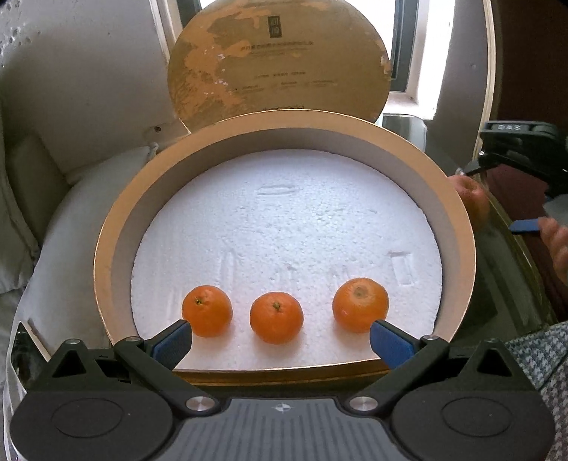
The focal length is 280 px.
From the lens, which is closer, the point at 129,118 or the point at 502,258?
the point at 502,258

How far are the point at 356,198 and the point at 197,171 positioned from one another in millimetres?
213

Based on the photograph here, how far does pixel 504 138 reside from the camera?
7.27 inches

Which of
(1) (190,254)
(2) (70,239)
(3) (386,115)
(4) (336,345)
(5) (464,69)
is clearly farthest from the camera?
(3) (386,115)

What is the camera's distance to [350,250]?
28.4 cm

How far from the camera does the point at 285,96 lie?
389mm

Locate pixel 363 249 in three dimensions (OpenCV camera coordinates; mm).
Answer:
(83, 19, 283)

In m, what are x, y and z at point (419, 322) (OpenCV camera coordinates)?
(0.125, 0.083, 0.227)

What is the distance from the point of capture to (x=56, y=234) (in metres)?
0.348

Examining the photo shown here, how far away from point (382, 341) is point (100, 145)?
0.625 m

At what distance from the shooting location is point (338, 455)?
0.129 feet

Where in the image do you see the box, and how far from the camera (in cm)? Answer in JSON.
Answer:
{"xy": [284, 121], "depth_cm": 36.2}

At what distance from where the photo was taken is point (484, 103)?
1.227ft

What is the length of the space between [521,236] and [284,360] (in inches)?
16.55

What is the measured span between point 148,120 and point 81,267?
313 millimetres

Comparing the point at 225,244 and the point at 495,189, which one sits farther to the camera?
the point at 495,189

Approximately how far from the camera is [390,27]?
0.460 meters

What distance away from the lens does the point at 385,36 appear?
0.480m
